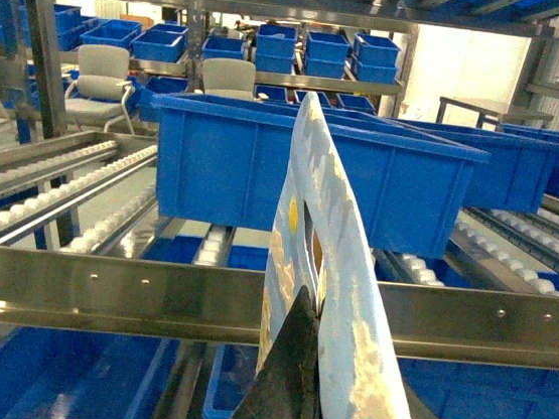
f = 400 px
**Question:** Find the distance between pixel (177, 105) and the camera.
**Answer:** 53.9 centimeters.

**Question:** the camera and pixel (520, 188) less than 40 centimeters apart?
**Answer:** No.

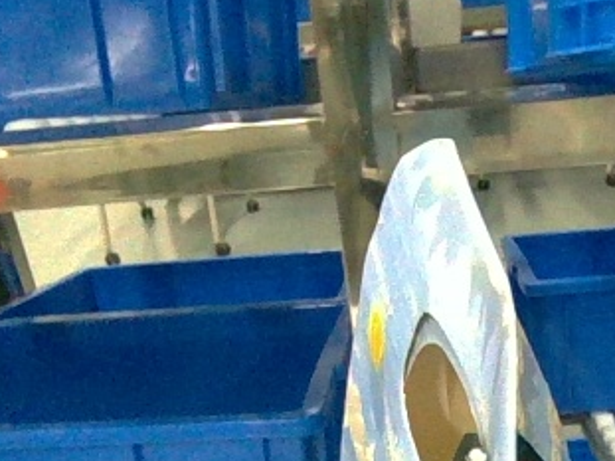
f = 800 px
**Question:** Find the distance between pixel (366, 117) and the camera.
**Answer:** 43.3 centimeters.

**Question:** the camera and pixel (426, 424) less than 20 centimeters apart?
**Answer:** Yes.

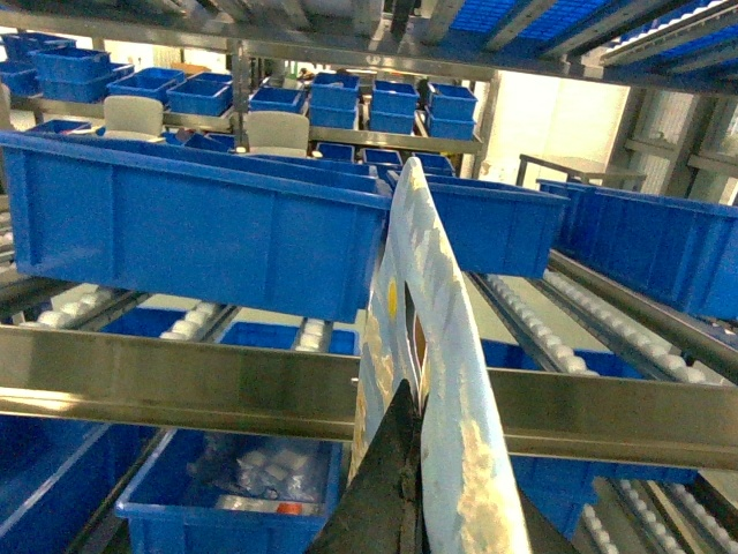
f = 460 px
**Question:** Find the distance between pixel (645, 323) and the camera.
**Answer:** 77.0 centimeters.

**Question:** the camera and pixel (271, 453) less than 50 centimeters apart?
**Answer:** No.

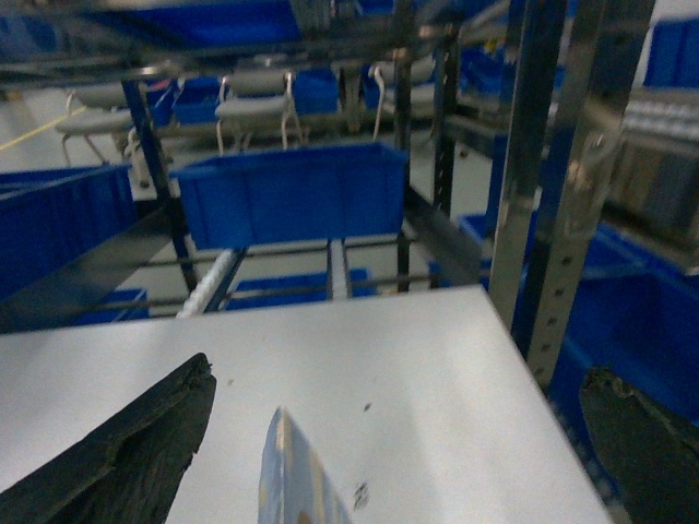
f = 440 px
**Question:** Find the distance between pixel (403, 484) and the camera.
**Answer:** 31.2 centimeters.

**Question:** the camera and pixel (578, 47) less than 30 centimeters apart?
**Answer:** No.

